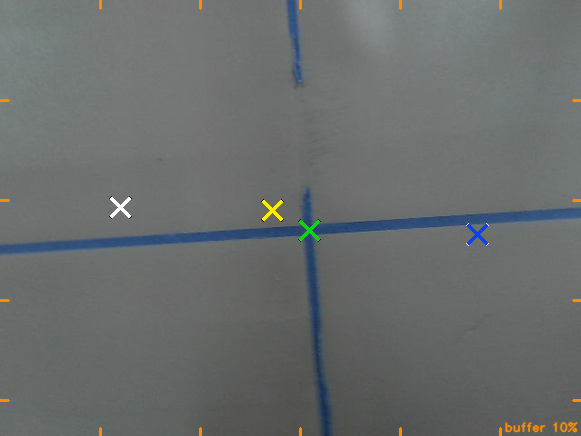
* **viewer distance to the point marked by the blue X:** 39.9 cm
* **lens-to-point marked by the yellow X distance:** 41.3 cm
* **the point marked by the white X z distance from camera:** 42.2 cm
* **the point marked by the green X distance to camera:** 40.8 cm
